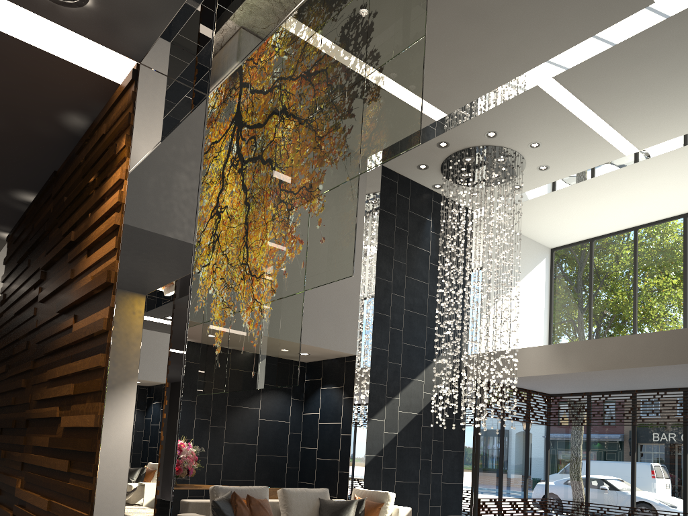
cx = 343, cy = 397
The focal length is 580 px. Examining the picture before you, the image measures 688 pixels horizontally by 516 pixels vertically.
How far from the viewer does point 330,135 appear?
342 cm

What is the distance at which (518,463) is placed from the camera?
1129 cm

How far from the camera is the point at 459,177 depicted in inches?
374

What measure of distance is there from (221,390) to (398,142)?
2074mm

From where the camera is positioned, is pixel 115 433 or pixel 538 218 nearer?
pixel 115 433

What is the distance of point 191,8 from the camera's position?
2.05 metres

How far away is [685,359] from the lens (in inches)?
311

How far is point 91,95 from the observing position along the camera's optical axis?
2.60 metres

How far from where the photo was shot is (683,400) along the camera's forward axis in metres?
9.99

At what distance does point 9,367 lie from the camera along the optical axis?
3.83 meters

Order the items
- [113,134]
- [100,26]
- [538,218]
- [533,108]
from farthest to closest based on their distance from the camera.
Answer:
[538,218] > [533,108] > [113,134] > [100,26]

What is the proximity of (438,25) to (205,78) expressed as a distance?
16.2ft

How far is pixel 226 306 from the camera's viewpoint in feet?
13.8

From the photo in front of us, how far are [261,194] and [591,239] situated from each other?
9.63 meters

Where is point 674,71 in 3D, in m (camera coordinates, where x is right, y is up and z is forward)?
(3.84, 3.78, 6.73)

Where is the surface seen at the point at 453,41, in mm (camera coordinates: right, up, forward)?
(1227, 3968, 6473)

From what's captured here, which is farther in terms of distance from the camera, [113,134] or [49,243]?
[49,243]

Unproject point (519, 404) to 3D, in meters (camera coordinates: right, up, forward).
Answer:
(3.40, -0.13, 11.21)

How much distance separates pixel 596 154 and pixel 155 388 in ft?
27.9

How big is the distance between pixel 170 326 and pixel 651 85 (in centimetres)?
727

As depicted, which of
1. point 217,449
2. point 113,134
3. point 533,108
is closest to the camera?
point 113,134

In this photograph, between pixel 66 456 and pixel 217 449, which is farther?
pixel 217 449

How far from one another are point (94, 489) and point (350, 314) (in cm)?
681
